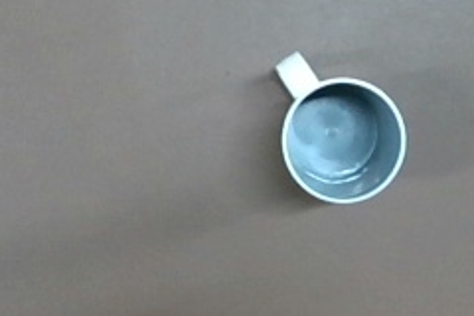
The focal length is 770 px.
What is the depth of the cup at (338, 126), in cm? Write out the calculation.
True size ≈ 9.1 cm
Edges: (283, 132), (401, 121)
Size in the image = √((401 - 283)² + (132 - 121)²) = 119 px
Distance from the camera = focal length × true size / size in the image = 770 × 9.1 / 119 = 58.9 cm
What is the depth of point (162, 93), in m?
0.60
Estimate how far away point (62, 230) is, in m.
0.62
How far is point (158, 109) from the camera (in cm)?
60.0
